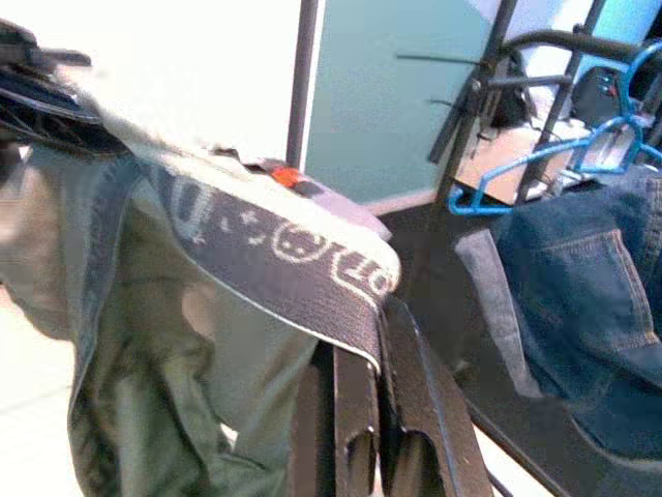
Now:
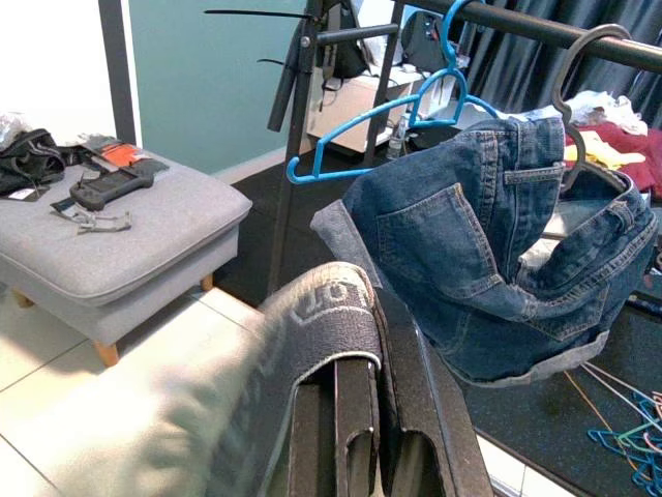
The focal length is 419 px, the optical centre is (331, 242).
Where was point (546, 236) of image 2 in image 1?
out of view
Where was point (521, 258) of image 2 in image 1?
out of view
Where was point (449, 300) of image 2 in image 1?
[589, 351]
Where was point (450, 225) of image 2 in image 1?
[602, 270]
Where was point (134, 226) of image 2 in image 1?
hidden
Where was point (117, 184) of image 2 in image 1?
hidden
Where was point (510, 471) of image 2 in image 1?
out of view
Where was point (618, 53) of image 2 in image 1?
out of view
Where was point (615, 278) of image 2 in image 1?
out of view
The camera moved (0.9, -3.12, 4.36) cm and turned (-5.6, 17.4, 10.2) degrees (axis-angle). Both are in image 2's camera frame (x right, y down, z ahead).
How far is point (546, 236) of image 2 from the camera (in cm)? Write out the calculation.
Match in image 1: out of view, so can't triangulate
Depth ≈ 43.2 cm
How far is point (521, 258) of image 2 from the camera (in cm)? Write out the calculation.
Match in image 1: out of view, so can't triangulate
Depth ≈ 44.3 cm
